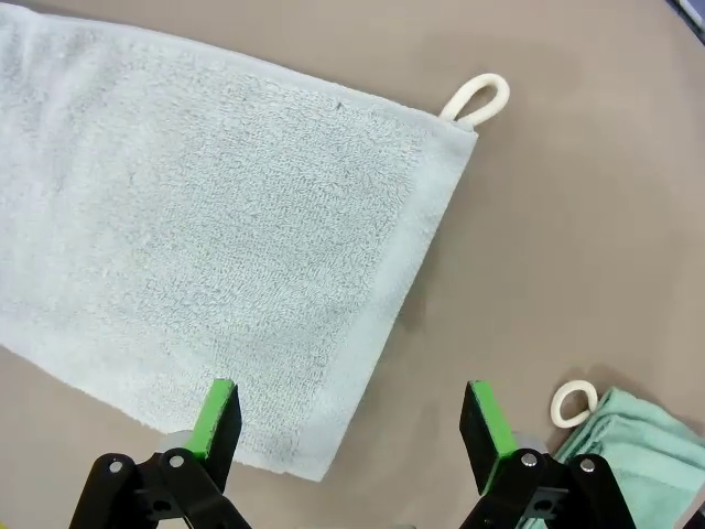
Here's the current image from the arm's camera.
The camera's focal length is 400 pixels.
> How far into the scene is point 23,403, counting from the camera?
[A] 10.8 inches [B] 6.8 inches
[B]
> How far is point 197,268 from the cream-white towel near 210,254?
0.4 inches
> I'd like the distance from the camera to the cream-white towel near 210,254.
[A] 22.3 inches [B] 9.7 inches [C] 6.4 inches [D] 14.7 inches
[C]
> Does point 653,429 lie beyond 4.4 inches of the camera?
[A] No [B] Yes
[B]
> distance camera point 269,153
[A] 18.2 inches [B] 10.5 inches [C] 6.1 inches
[C]
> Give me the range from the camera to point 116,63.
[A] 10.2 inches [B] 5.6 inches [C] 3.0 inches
[B]
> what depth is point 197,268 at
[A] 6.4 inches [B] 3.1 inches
[A]
